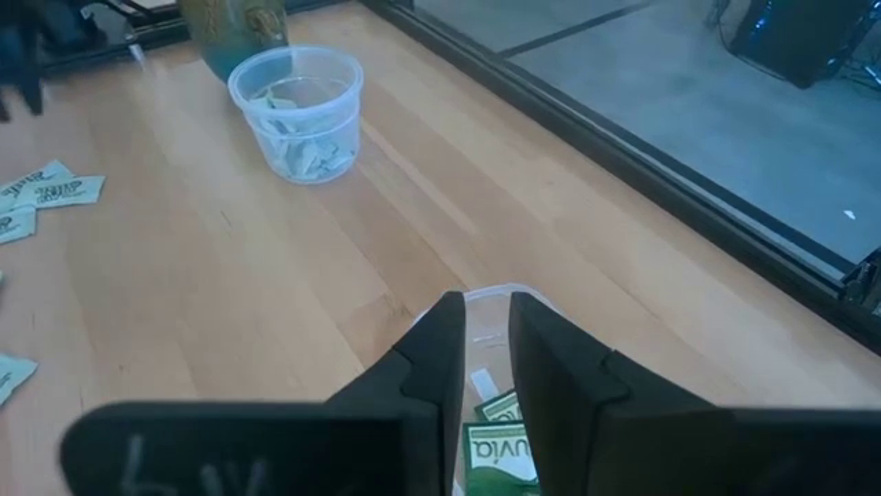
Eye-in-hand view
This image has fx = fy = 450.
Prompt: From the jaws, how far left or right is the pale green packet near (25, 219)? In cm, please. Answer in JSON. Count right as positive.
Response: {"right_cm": -35.8}

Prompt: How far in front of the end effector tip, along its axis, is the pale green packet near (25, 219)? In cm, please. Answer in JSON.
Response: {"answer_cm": 25.9}

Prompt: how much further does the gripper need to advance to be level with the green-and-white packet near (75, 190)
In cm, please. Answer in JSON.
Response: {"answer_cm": 29.3}

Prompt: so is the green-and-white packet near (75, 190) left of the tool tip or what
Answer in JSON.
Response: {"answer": true}

